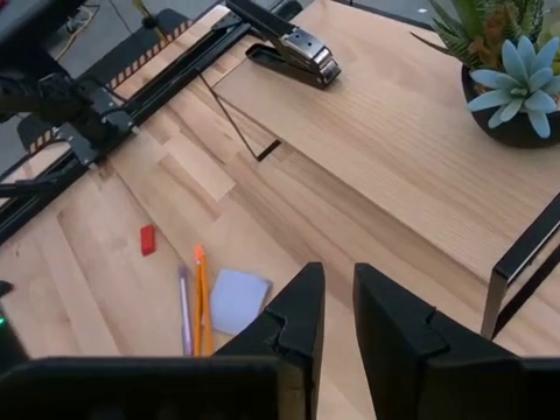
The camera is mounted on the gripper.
[request] Q: distance between the notepad at pixel (238, 296) and the spot at pixel (106, 249)? Give it in cm.
[reply] 27.4 cm
[request] Is the spot at pixel (11, 246) more remote from the camera than the spot at pixel (436, 258)? True or false?
[reply] True
[request] I need to know which of the notepad at pixel (238, 296) and the spot at pixel (106, 249) is farther from the camera.
[reply] The spot at pixel (106, 249)
[request] What depth does the camera see the pencils at pixel (202, 313) at? Give it in cm.
[reply] 49.6 cm
[request] How far is the spot at pixel (11, 246) away from the pencils at pixel (202, 313)? Give it in cm.
[reply] 46.3 cm
[request] Based on this photo, what's the distance between the spot at pixel (436, 258) and the spot at pixel (449, 247)? Give it in cm.
[reply] 16.1 cm
